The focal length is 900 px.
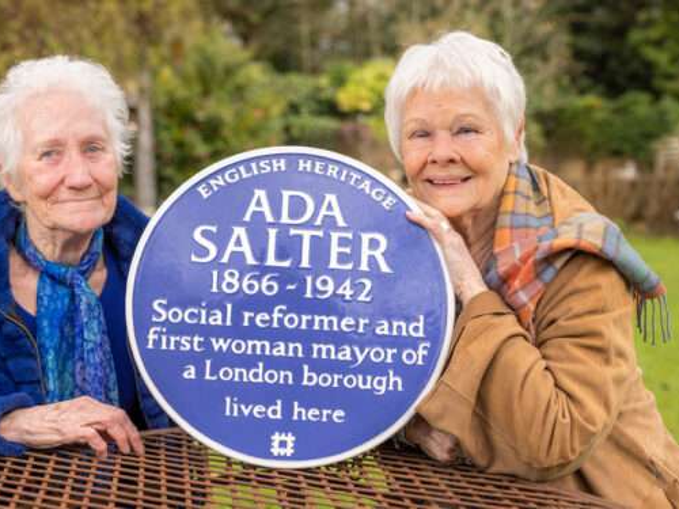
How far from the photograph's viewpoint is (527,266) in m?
1.73

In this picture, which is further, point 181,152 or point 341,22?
point 341,22

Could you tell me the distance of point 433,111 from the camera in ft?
5.80

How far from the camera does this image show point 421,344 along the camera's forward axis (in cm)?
169

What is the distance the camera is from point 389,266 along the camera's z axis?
5.52 ft

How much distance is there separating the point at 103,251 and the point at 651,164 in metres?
16.6

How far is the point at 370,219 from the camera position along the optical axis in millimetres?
1685

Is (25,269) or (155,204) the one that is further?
(155,204)

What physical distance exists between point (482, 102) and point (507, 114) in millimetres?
62

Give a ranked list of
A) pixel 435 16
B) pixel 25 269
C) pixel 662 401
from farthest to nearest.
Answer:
pixel 435 16, pixel 662 401, pixel 25 269

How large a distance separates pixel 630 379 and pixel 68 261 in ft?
4.19

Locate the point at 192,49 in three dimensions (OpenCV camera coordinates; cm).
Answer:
(-224, -312, 1361)

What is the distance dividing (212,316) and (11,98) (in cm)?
71

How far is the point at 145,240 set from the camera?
1702mm

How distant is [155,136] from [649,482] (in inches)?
506

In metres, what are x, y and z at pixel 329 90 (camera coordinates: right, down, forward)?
(-0.21, -3.38, 18.58)

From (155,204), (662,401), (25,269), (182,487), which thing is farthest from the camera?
(155,204)

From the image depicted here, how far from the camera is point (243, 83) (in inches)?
562

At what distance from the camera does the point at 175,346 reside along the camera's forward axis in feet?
5.58

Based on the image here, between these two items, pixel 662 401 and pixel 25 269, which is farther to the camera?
pixel 662 401

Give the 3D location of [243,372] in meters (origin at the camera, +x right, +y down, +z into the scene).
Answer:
(-0.18, 0.22, 1.69)

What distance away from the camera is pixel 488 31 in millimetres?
17121

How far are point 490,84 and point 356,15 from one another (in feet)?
69.1
